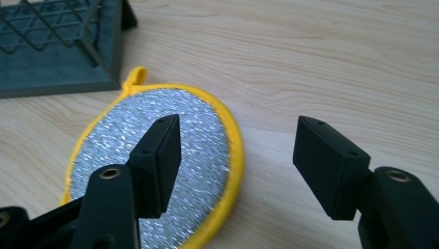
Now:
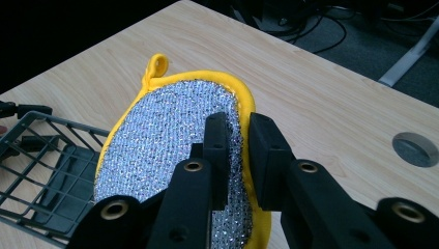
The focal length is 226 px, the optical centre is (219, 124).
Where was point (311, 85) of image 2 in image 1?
out of view
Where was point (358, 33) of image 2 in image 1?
out of view
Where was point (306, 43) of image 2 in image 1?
out of view
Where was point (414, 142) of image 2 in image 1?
out of view
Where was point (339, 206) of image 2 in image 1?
on the gripper
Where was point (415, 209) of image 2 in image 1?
on the gripper
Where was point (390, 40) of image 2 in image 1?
out of view
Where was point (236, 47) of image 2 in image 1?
out of view
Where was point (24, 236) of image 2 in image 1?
out of view
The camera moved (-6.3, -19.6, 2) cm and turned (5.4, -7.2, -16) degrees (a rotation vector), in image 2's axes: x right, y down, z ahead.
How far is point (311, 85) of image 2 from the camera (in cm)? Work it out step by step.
In image 1: out of view, so can't triangulate
Depth ≈ 35.2 cm
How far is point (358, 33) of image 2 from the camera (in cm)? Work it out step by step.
In image 1: out of view, so can't triangulate
Depth ≈ 144.6 cm
